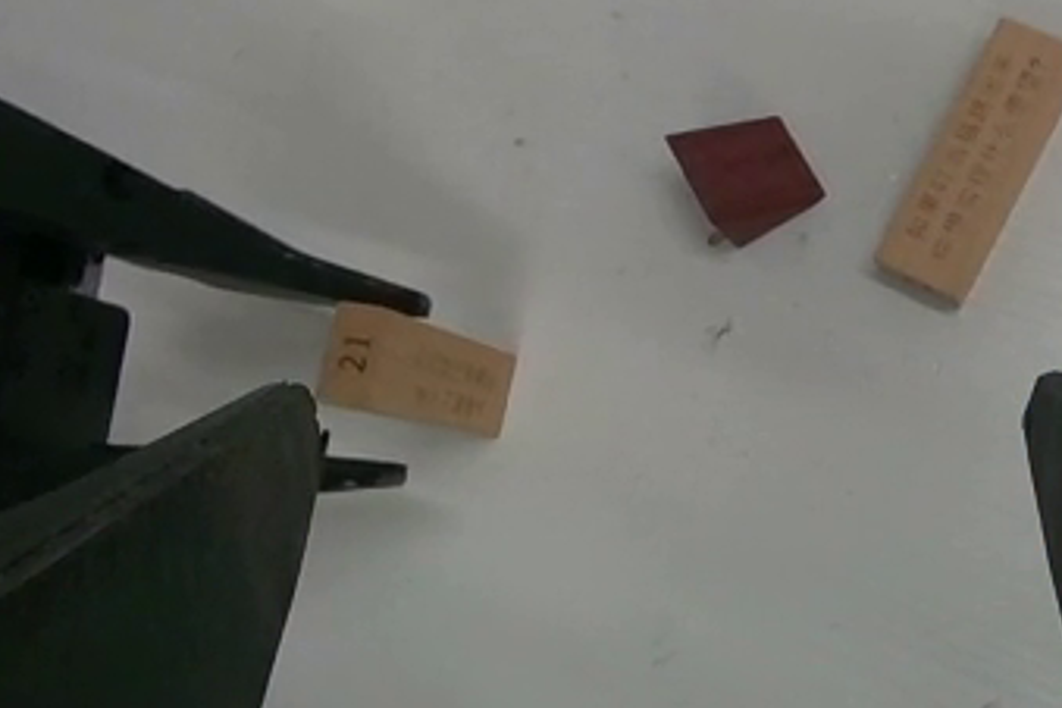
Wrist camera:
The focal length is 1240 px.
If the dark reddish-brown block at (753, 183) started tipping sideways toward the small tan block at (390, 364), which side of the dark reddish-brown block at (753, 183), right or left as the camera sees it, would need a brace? left
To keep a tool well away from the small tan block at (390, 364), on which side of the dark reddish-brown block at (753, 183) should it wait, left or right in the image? right
